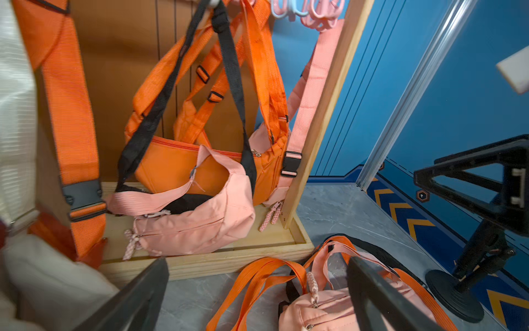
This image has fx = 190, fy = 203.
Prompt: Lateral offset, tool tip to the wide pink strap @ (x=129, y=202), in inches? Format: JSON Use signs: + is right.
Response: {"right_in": -9.2}

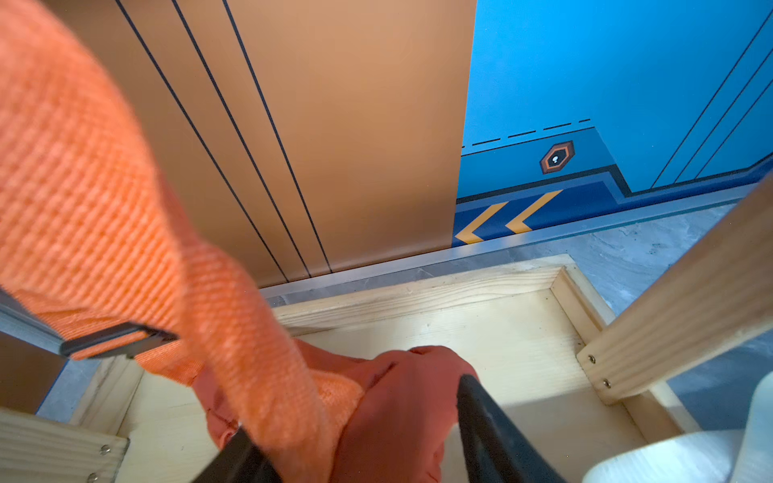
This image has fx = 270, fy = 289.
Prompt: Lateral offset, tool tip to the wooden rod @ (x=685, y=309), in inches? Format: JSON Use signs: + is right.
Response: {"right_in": 7.8}

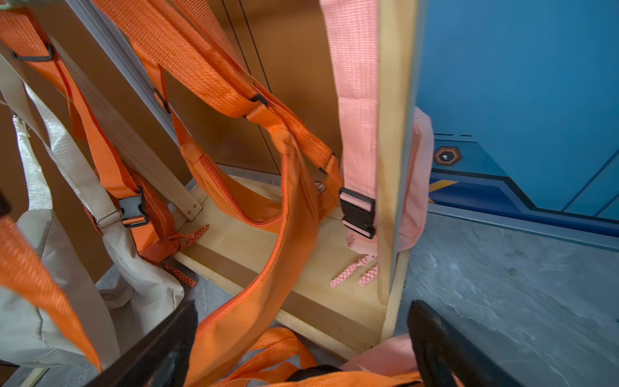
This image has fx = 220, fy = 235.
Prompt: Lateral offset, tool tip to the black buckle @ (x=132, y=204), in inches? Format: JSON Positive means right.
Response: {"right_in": -11.8}

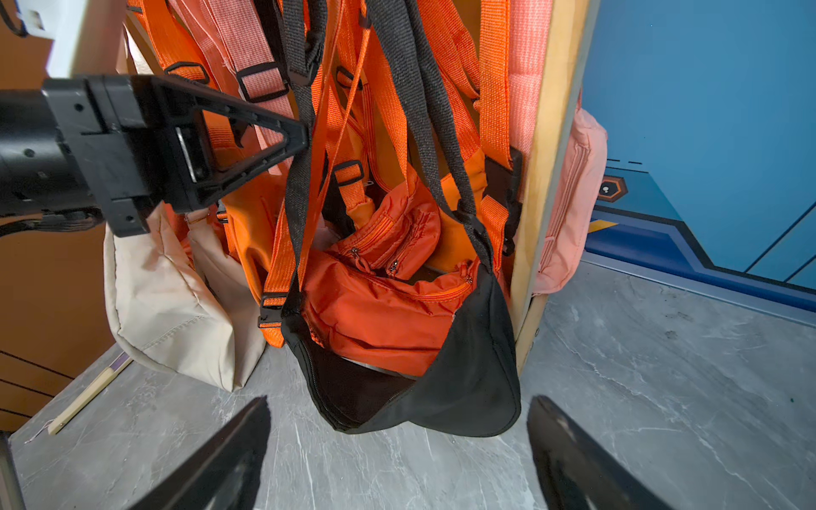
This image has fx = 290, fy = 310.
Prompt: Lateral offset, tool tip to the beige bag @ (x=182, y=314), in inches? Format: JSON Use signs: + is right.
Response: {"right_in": -10.9}

